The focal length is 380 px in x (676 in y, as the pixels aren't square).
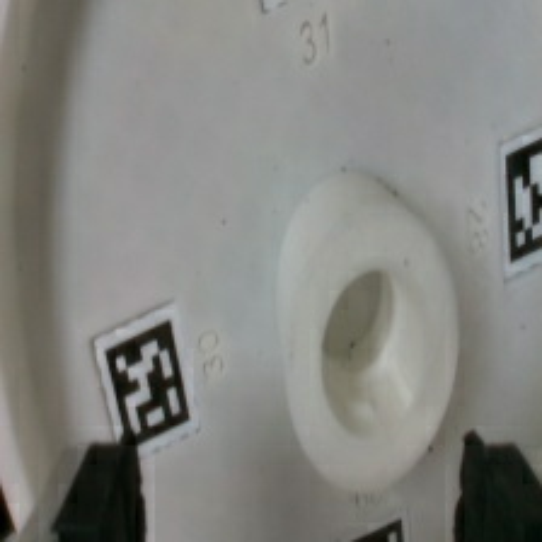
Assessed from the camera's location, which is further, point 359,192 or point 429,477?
point 429,477

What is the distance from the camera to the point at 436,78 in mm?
112

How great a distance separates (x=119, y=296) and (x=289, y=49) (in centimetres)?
6.4

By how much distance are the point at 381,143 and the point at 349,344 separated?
0.119 ft

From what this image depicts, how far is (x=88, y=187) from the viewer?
108mm

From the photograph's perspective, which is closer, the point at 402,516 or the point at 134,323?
the point at 134,323

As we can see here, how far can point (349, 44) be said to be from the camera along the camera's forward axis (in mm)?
108

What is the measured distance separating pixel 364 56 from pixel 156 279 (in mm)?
70

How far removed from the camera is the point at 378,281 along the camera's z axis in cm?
11.8

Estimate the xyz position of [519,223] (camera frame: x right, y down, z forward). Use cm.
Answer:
(7.7, -0.8, 12.2)

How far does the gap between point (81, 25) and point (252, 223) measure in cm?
5.4

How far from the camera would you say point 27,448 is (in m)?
0.112

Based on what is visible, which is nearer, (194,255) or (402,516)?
(194,255)

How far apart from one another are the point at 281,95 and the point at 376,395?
5.5cm

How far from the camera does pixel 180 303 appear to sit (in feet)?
0.378

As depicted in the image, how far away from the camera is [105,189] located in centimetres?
10.8

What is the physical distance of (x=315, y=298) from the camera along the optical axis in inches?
3.53

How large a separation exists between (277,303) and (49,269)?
66mm

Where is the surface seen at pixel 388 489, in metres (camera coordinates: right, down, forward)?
(0.040, 0.044, 0.134)

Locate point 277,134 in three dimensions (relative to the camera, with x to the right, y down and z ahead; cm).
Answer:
(0.1, -2.1, 11.0)

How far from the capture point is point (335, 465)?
99mm
